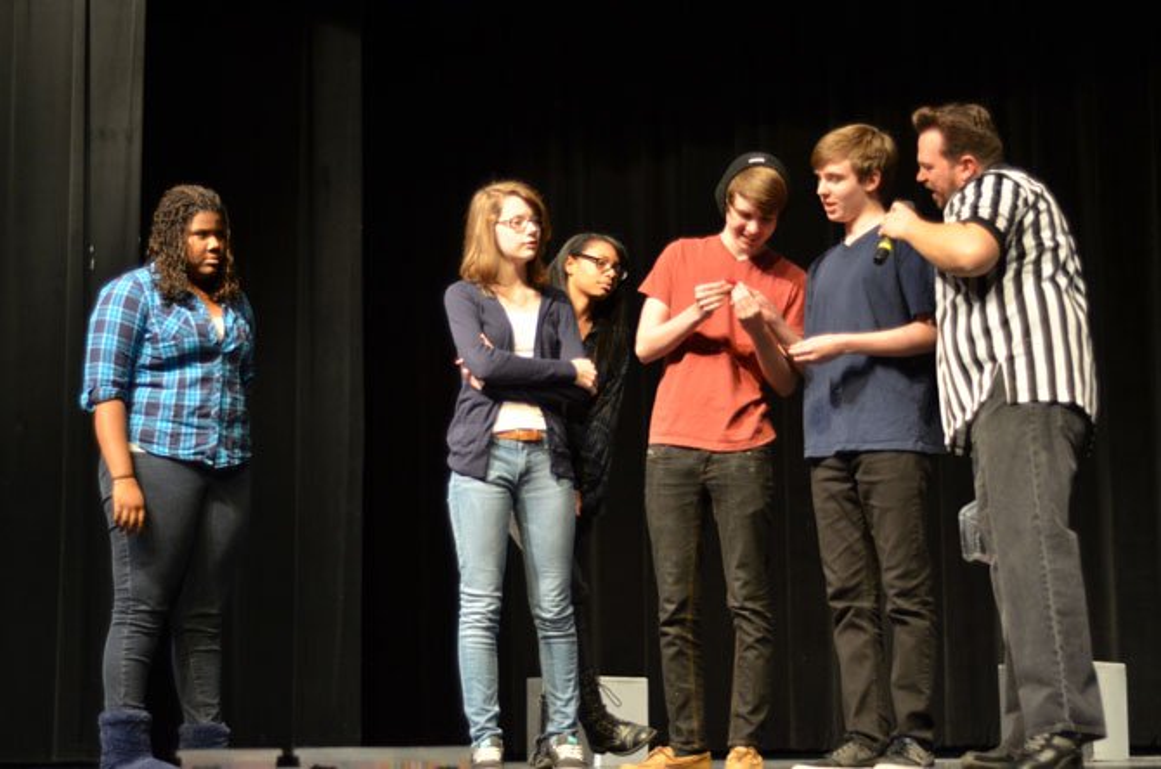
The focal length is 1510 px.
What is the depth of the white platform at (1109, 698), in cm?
408.2
